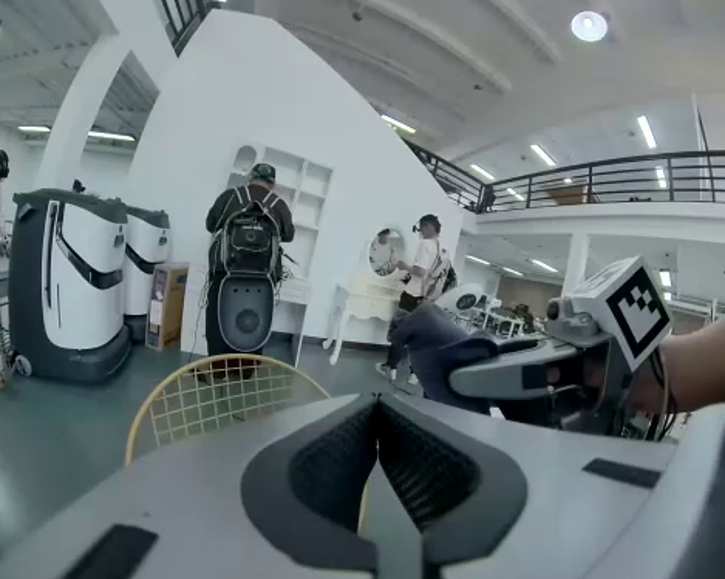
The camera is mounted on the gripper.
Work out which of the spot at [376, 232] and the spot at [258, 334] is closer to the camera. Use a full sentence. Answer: The spot at [376, 232] and the spot at [258, 334] differ in depth, and the closer of them is the spot at [258, 334].
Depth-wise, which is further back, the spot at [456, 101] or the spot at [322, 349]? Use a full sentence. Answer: In terms of distance to the camera, between the spot at [456, 101] and the spot at [322, 349] the larger belongs to the spot at [456, 101].
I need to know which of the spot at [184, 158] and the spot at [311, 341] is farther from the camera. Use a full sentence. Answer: From the camera's viewpoint, the farther of the spot at [184, 158] and the spot at [311, 341] is the spot at [311, 341].
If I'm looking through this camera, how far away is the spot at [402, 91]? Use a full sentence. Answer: From where the picture was taken, the spot at [402, 91] is about 352 centimetres away.
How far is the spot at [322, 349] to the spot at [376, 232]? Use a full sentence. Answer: The Euclidean distance from the spot at [322, 349] to the spot at [376, 232] measures 127 centimetres.
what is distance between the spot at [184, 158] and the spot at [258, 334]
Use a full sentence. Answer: The distance separating the spot at [184, 158] and the spot at [258, 334] is roughly 157 centimetres.
